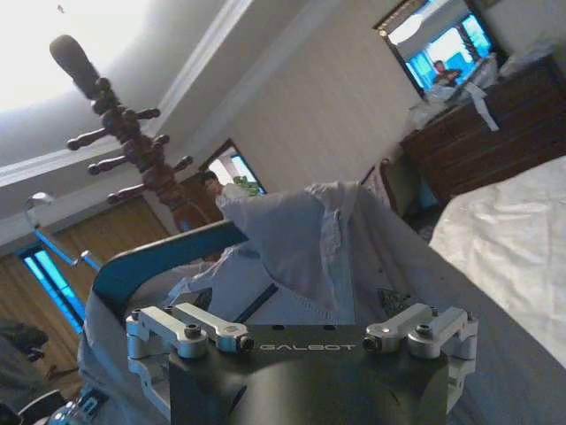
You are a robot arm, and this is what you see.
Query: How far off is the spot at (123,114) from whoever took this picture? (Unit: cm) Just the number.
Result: 87
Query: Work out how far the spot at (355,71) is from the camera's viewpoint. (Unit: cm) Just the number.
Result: 352
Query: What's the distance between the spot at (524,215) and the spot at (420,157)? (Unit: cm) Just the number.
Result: 206
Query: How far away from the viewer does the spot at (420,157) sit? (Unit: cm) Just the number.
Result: 306
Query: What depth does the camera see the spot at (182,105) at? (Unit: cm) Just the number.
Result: 381
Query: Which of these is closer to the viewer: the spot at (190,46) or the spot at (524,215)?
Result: spot at (524,215)
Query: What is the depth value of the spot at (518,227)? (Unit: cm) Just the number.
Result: 107
